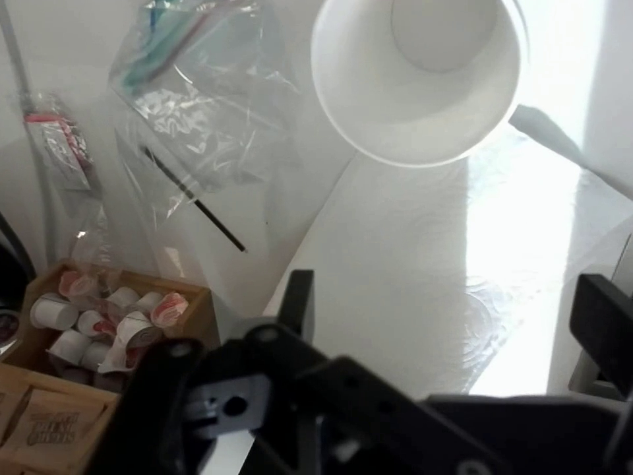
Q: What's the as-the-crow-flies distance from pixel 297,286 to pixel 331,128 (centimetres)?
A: Approximately 22.3 centimetres
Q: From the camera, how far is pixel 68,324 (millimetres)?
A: Approximately 503 millimetres
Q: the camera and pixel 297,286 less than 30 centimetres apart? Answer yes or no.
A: Yes
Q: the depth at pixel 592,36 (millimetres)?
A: Approximately 261 millimetres
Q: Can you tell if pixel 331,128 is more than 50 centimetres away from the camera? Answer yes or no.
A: No
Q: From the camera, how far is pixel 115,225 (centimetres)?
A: Approximately 47.2 centimetres
